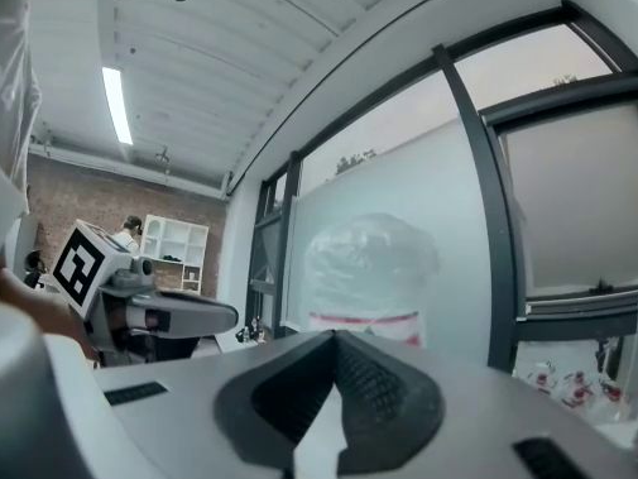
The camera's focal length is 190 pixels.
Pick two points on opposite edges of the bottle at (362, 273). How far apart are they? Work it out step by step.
Physical span ≈ 22.3 cm
Edges: (303, 264), (427, 284)
Span in the image = √((427 - 303)² + (284 - 264)²) = 126 px
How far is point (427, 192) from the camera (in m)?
0.87
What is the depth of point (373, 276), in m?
0.29
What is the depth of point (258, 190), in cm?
262.7
